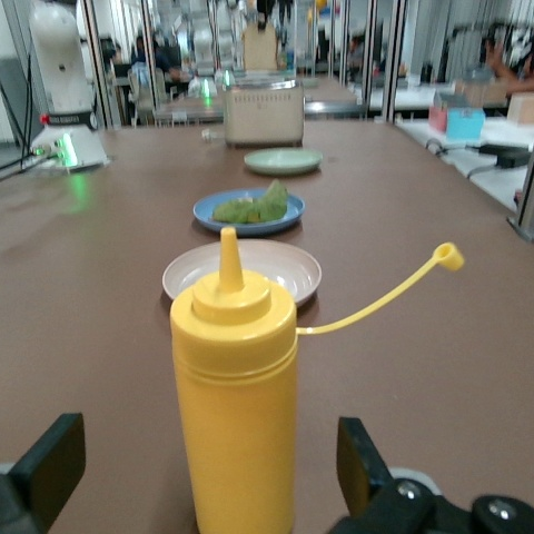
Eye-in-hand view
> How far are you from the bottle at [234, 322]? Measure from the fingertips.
about 0.044 m
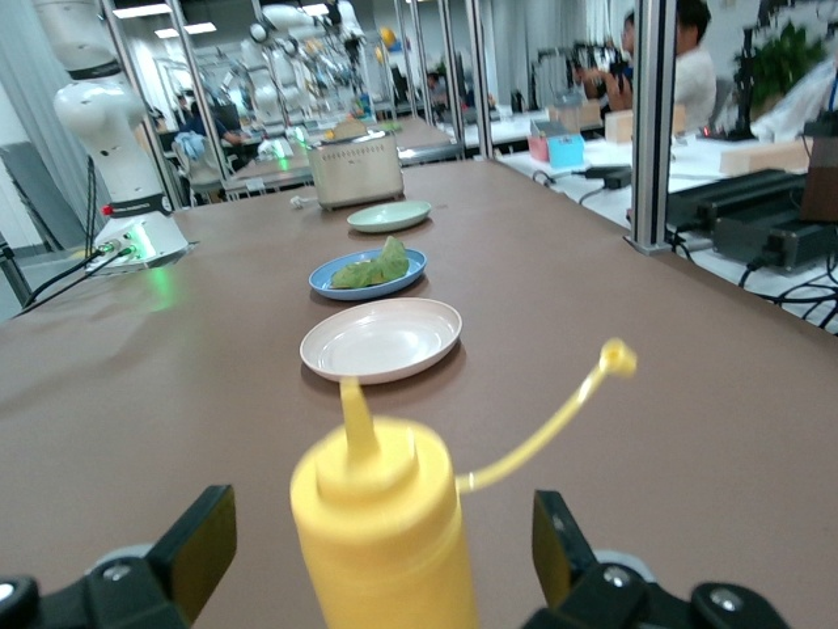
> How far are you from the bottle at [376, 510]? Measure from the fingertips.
about 0.006 m
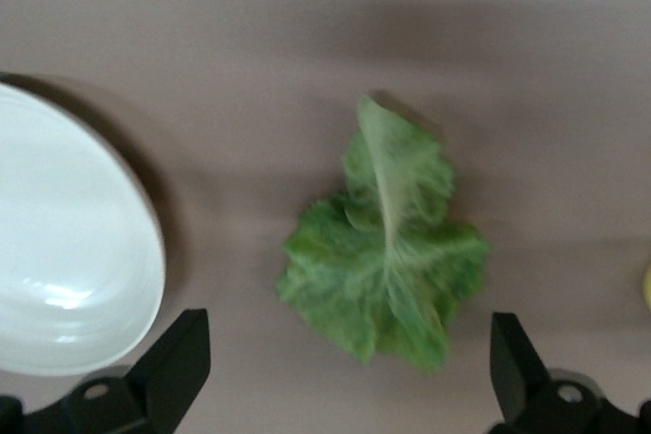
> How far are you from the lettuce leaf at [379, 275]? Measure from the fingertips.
about 0.105 m
